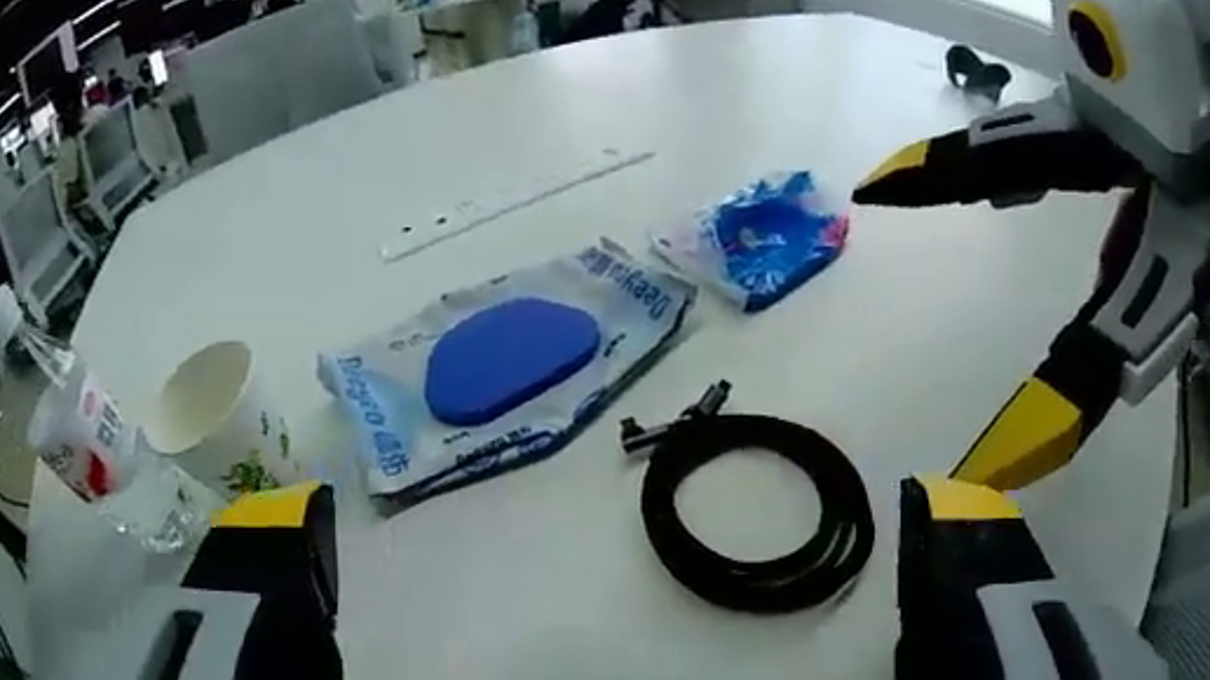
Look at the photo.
shallower of the white table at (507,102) and the small blue packet - The small blue packet
nearer item, the long pale strip vs the blue lid - The blue lid
physical length of the blue lid - 11cm
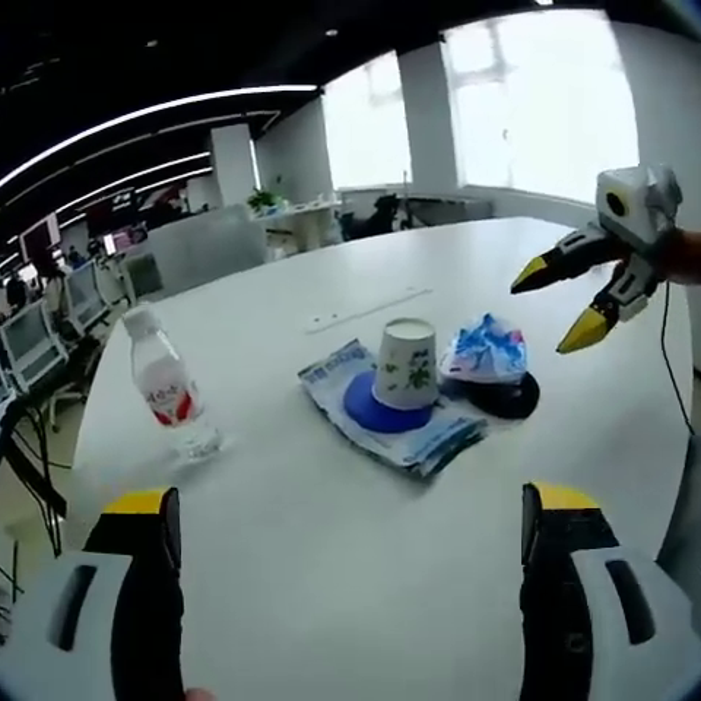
shallower of the flat wipes packet at (416,446) and the blue disc at (367,412) - The flat wipes packet
nearer item, the white table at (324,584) vs the crinkled blue packet at (487,351) - The white table
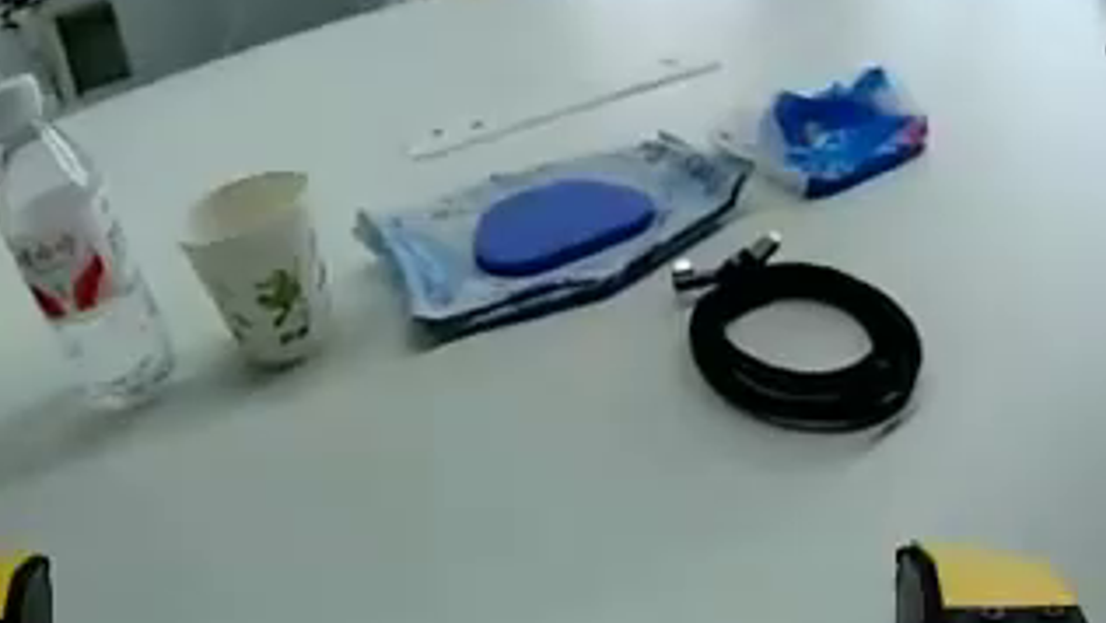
shallower of the white table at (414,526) and the blue packet - The white table
nearer item, the paper cup vs the thin white strip - The paper cup
